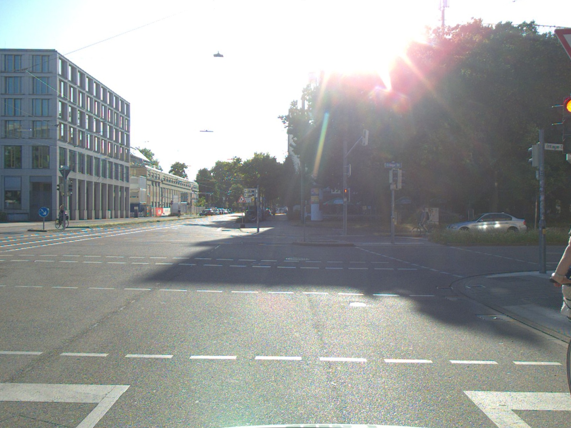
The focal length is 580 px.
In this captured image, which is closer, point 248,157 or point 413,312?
point 413,312

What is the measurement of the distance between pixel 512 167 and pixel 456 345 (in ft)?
127

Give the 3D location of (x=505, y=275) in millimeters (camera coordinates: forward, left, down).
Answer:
(14099, -5442, 1460)

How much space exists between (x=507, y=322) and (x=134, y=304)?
590 centimetres

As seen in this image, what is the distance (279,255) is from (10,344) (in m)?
13.5

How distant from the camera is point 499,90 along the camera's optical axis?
4133cm

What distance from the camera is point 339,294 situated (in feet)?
36.8

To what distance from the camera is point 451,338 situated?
7.20 meters

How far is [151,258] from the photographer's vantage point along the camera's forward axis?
18126mm

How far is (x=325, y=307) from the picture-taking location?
9.59 m

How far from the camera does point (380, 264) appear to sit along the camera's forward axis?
56.6 feet

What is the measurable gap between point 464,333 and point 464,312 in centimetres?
185

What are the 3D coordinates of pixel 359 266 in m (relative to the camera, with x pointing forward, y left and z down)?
(16.69, -2.14, 1.45)

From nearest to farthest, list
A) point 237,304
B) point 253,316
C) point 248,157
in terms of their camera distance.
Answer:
point 253,316
point 237,304
point 248,157

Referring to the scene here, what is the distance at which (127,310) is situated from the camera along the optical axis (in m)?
8.88

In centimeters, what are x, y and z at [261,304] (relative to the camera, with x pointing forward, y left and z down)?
(982, 40, 146)

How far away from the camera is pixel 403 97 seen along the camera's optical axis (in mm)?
42849

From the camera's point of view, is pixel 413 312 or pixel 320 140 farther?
pixel 320 140

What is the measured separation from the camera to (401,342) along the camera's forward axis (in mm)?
7133

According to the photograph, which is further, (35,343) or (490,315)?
(490,315)

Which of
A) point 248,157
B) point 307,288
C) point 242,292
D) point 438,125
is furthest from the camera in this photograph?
point 248,157

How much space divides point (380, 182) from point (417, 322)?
121 feet

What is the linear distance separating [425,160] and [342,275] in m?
30.3
